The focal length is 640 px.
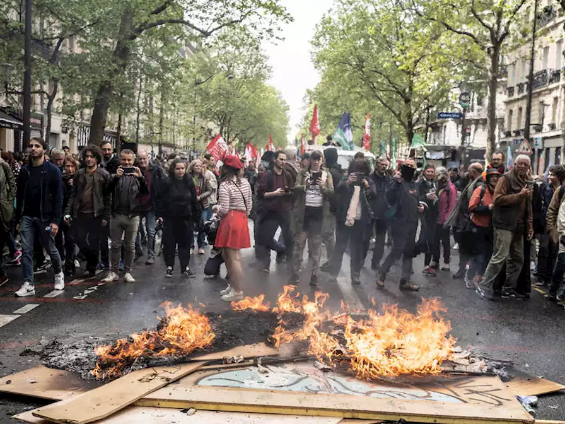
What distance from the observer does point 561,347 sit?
22.4 feet

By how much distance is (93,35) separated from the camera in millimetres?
19713

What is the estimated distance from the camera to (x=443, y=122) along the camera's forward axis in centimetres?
6590

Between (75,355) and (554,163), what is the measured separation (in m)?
39.1

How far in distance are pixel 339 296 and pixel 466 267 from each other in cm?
369

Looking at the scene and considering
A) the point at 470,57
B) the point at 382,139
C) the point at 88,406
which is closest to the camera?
the point at 88,406

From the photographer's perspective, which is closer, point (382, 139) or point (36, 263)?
point (36, 263)

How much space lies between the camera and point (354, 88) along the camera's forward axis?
3814cm

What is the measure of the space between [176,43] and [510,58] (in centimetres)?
3287

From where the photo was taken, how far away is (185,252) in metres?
10.4

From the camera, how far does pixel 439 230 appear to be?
11909mm

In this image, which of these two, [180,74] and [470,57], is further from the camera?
[470,57]

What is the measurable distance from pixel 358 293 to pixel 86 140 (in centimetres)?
4099

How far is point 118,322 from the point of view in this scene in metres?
7.25

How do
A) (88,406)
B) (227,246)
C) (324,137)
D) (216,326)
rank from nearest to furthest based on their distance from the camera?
(88,406) < (216,326) < (227,246) < (324,137)

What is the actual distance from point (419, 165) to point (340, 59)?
29.8ft

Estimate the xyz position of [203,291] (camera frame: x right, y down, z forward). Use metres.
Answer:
(-1.12, 1.14, 9.14)

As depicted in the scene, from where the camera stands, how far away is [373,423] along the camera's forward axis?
174 inches

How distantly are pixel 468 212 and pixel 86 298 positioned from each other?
5.92 metres

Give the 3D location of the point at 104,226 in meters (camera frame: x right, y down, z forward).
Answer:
(-2.69, 0.22, 9.76)

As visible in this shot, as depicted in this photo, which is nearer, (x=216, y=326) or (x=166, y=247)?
(x=216, y=326)

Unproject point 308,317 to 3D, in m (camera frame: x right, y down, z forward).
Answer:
(0.28, 1.14, 6.91)

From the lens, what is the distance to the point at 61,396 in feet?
15.8
